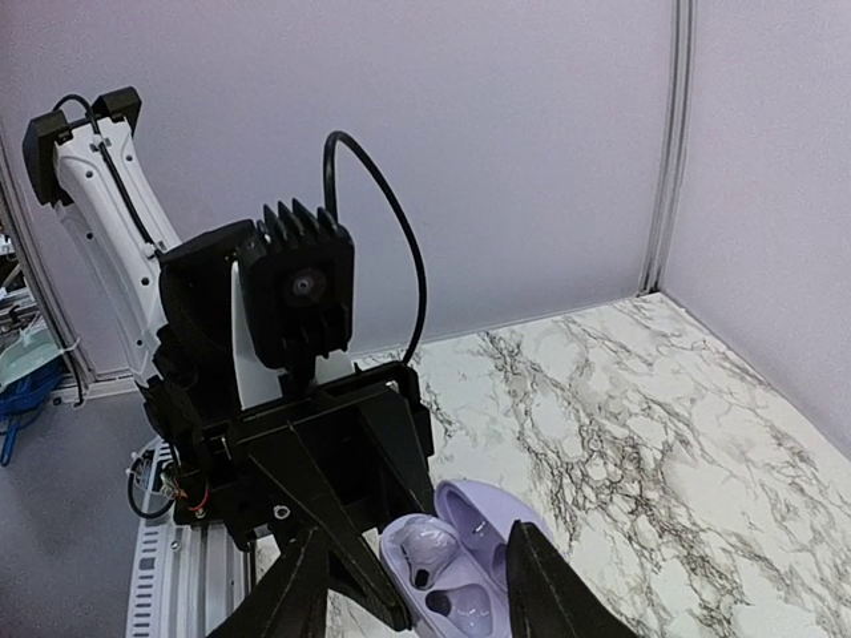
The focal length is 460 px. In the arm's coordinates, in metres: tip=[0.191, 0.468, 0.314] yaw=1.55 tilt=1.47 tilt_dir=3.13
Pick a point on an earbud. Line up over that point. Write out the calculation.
Earbud: pixel (430, 545)
Going straight down, the gripper lands at: (422, 585)
Gap right in the image ≈ 0.003 m
Gap up in the image ≈ 0.010 m
Image right, in the arm's axes = (cos(yaw), sin(yaw)) = (cos(1.55), sin(1.55)) = (0.021, 1.000)
Image up, in the arm's axes = (-sin(yaw), cos(yaw)) = (-1.000, 0.021)
Move = gap right * image right + gap up * image up = 0.003 * (0.021, 1.000) + 0.010 * (-1.000, 0.021) = (-0.010, 0.003) m
Target = tip + move = (0.191, 0.468) + (-0.010, 0.003) = (0.181, 0.471) m
Distance to move = sqrt((-0.010)^2 + 0.003^2) = 0.010 m
Lined up before the move (within 0.02 m)? 0.010 < 0.02, so yes
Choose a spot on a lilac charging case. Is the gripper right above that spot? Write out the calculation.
Lilac charging case: pixel (483, 512)
Going straight down, the gripper lands at: (422, 585)
Gap right in the image ≈ 0.017 m
Gap up in the image ≈ 0.014 m
Image right, in the arm's axes = (cos(yaw), sin(yaw)) = (cos(1.55), sin(1.55)) = (0.021, 1.000)
Image up, in the arm's axes = (-sin(yaw), cos(yaw)) = (-1.000, 0.021)
Move = gap right * image right + gap up * image up = 0.017 * (0.021, 1.000) + 0.014 * (-1.000, 0.021) = (-0.014, 0.017) m
Target = tip + move = (0.191, 0.468) + (-0.014, 0.017) = (0.177, 0.485) m
Distance to move = sqrt((-0.014)^2 + 0.017^2) = 0.022 m
Lined up (within 0.02 m)? 0.022 >= 0.02, so no
